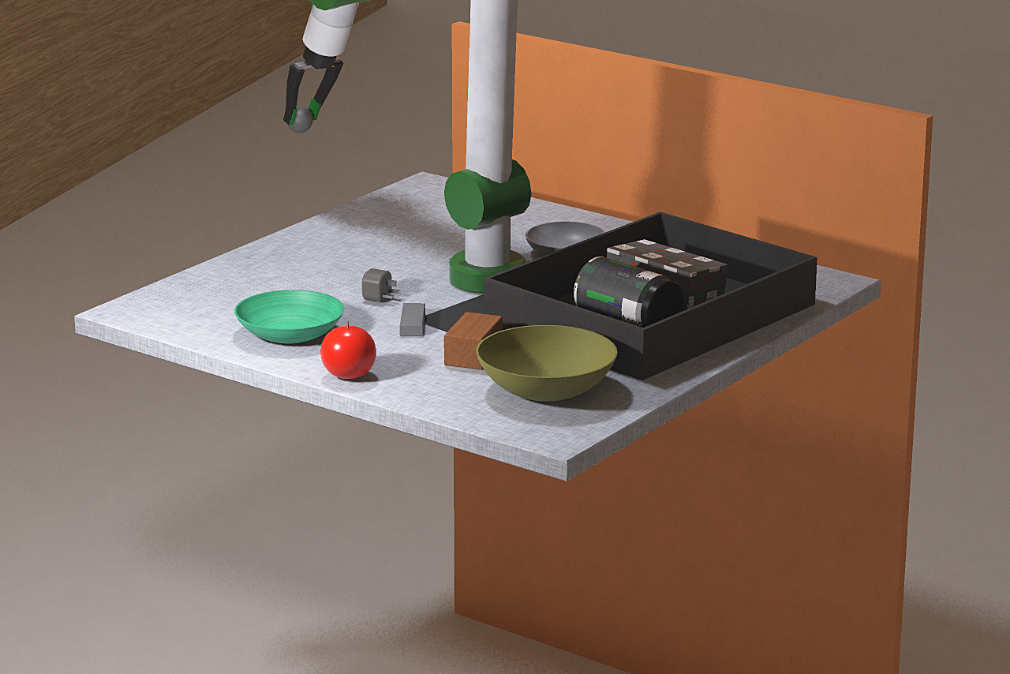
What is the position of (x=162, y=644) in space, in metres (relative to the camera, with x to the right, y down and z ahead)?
(-0.614, 0.551, 5.050)

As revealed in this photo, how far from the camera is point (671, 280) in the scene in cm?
402.5

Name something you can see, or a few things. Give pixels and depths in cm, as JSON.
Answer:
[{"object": "block", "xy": [412, 320], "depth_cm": 406.8}]

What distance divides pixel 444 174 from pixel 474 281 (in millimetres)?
3344

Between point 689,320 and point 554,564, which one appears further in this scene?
point 554,564

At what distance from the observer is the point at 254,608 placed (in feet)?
16.995

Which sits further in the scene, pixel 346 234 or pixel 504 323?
pixel 346 234

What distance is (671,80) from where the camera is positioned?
4522 mm

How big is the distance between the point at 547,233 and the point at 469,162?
11.15 inches

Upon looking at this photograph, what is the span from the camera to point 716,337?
157.94 inches

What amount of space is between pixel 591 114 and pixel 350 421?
1531 millimetres

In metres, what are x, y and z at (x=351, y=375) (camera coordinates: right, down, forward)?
(-0.212, 0.053, 3.884)

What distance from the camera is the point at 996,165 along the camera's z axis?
761.7cm

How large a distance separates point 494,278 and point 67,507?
1784mm

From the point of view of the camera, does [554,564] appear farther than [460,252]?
Yes

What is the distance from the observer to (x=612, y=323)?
12.845 ft

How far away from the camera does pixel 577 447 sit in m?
3.692

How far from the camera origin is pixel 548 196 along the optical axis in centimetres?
474.4
